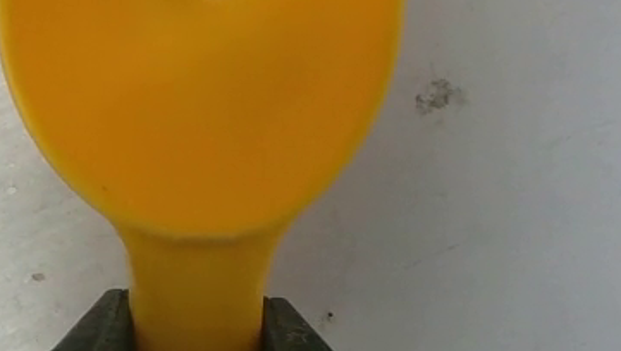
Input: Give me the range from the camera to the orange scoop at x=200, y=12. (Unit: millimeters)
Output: 103 mm
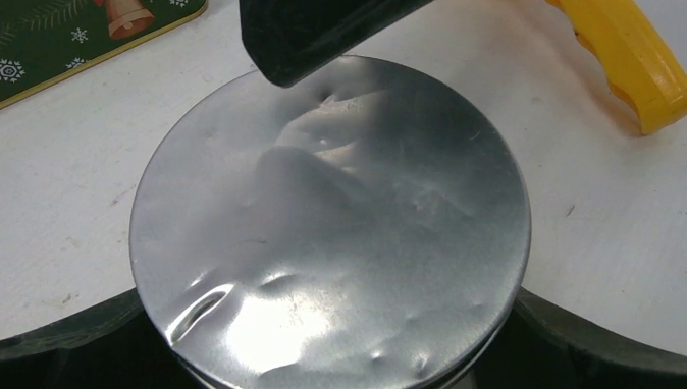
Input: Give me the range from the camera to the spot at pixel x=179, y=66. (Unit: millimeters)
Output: 208 mm
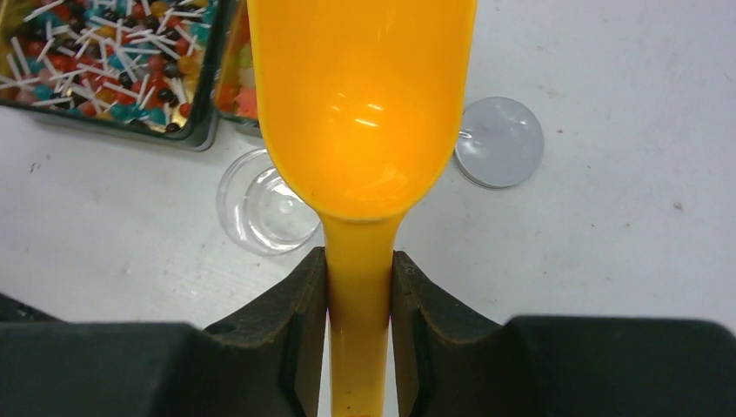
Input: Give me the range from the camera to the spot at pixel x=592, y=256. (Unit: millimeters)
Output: 345 mm
